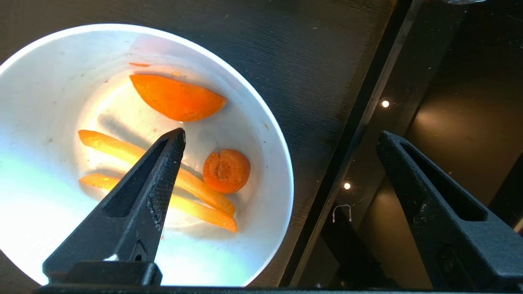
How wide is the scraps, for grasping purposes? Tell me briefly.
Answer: Best guess: 20 millimeters.
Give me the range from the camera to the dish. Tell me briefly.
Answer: Around 112 millimeters.
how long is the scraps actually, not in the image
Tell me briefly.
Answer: It measures roughly 42 millimeters.
